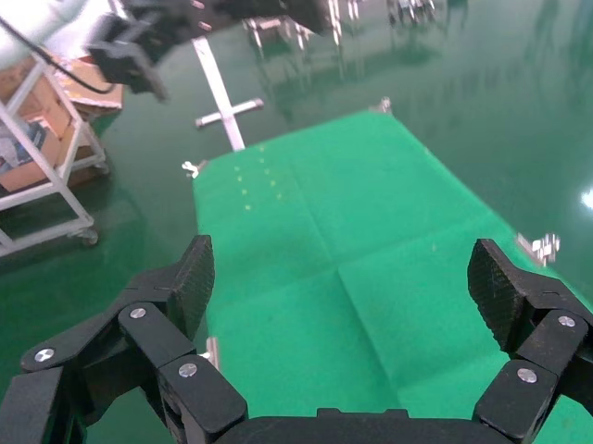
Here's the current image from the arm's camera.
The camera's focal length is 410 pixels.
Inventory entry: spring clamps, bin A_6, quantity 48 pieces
Identify whichever of the wheeled shelf cart near (47, 167) and the point at (84, 375) lies farther from the camera.
Of the wheeled shelf cart near (47, 167) and the point at (84, 375), the one sitting further away is the wheeled shelf cart near (47, 167).
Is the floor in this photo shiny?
Yes, it is shiny.
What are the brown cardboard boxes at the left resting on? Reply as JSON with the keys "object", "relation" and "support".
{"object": "brown cardboard boxes", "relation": "on", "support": "white metal rack"}
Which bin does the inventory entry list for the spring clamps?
The spring clamps are listed in bin A_6.
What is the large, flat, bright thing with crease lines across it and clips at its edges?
It is a green cloth spread over a table.
